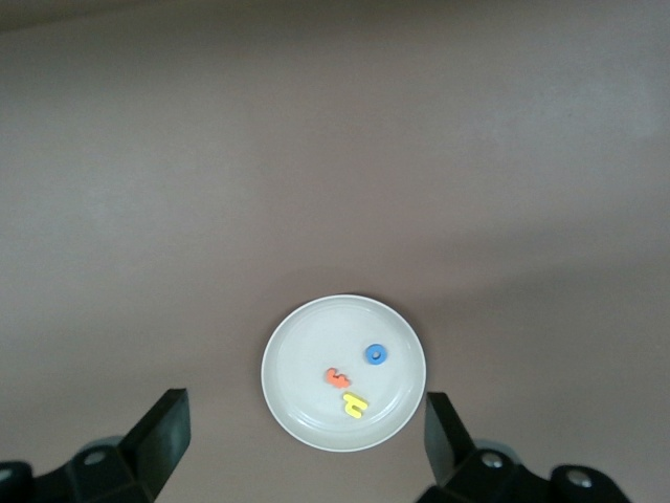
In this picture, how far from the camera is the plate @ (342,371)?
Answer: 50.7cm
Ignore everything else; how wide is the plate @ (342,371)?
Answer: 19.8cm
